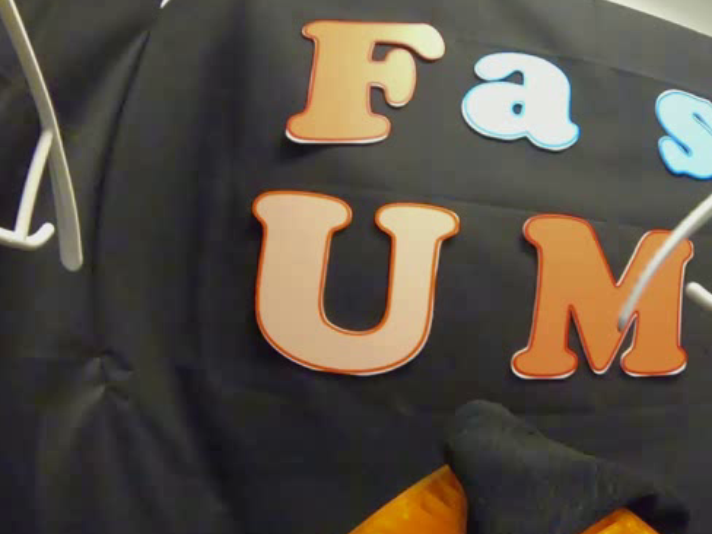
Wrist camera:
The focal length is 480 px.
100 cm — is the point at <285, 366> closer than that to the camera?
Yes.
